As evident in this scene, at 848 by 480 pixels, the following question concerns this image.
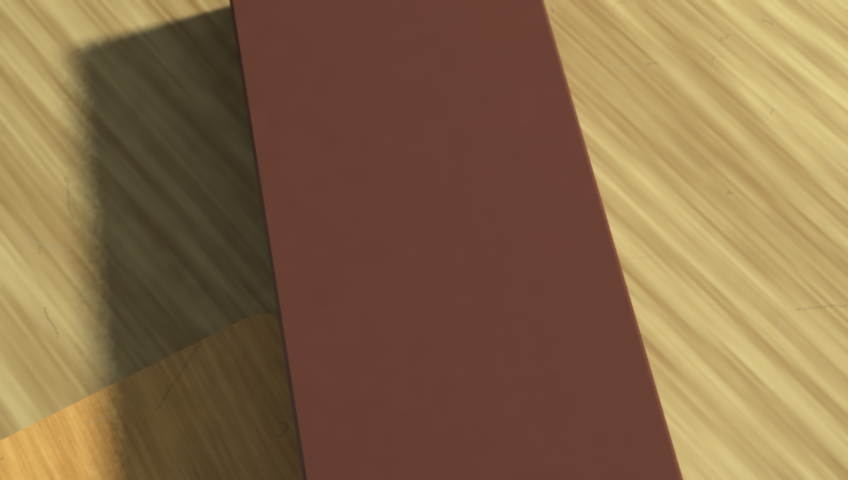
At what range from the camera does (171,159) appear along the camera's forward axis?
35.7 cm

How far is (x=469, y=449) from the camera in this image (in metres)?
0.285

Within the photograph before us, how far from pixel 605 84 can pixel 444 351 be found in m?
0.102

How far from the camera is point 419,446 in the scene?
0.285 metres

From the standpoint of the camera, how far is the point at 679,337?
332mm

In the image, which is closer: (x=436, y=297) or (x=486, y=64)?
(x=436, y=297)

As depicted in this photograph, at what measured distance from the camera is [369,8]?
1.115ft

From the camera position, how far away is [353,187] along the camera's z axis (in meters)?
0.315

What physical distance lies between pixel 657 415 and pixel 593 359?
0.017m

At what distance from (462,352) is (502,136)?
5.3 cm

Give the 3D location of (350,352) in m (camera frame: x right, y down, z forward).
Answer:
(-0.015, 0.022, 0.296)

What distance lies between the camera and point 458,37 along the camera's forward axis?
1.100 ft

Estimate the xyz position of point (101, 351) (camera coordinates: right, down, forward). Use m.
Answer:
(-0.072, 0.025, 0.331)

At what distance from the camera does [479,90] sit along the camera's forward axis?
1.075 ft

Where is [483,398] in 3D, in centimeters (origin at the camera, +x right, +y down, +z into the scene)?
(1.2, 3.1, 29.0)

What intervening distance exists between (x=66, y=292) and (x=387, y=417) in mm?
93

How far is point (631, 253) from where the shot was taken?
1.125ft

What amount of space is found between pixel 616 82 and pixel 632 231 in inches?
1.69

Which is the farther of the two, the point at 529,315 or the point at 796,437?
the point at 796,437

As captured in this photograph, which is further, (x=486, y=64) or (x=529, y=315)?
(x=486, y=64)

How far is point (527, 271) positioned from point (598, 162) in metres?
0.060
